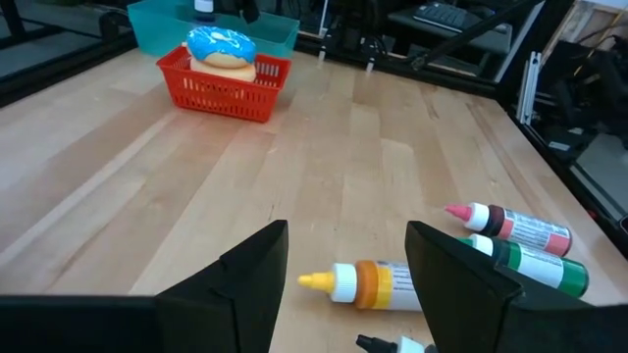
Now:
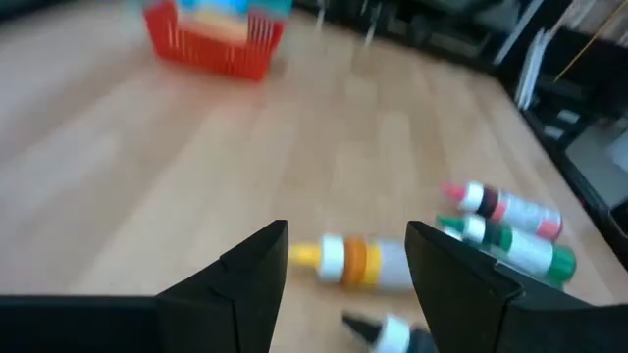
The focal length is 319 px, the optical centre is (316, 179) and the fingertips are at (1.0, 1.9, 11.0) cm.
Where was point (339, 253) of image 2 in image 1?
[351, 277]
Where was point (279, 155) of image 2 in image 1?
[289, 187]
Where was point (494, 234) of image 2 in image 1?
[502, 251]
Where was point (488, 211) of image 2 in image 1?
[495, 228]
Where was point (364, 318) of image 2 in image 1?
[378, 339]
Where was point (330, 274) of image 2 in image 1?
[343, 297]
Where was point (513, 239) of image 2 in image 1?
[522, 255]
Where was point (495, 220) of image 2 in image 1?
[502, 236]
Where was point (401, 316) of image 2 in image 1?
[416, 338]
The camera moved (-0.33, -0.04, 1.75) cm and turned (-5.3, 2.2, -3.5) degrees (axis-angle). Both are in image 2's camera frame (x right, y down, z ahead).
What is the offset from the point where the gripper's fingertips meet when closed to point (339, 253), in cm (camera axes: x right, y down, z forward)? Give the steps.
Same point in image 1: (351, 277)
Lens distortion: small
With the camera's turn undone = (351, 277) rotated by (5.3, -2.2, 3.5) degrees = (333, 247)
Parallax in x = 333 − 339 = -6 px, too small to triangulate
Depth by eye ≈ 21.9 cm
Right of the camera = (x − centre x) × depth ÷ focal length = (339 − 316) × 21.9 ÷ 319 = 1.6 cm
Down from the camera = (y − centre y) × depth ÷ focal length = (253 − 179) × 21.9 ÷ 319 = 5.1 cm
From the fingertips = (right, down, depth) − fingertips = (1.6, 5.1, 21.9) − (1.0, 1.9, 11.0) = (0.6, 3.2, 10.9) cm
Between the fingers? no
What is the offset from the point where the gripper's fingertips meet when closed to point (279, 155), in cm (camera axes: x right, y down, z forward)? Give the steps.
Same point in image 1: (289, 187)
Lens distortion: small
With the camera's turn undone = (289, 187) rotated by (5.3, -2.2, 3.5) degrees = (277, 155)
Parallax in x = 277 − 279 = -2 px, too small to triangulate
Depth by eye ≈ 31.9 cm
Right of the camera = (x − centre x) × depth ÷ focal length = (279 − 316) × 31.9 ÷ 319 = -3.7 cm
Down from the camera = (y − centre y) × depth ÷ focal length = (155 − 179) × 31.9 ÷ 319 = -2.4 cm
From the fingertips = (right, down, depth) − fingertips = (-3.7, -2.4, 31.9) − (1.0, 1.9, 11.0) = (-4.7, -4.3, 20.9) cm
Between the fingers? no
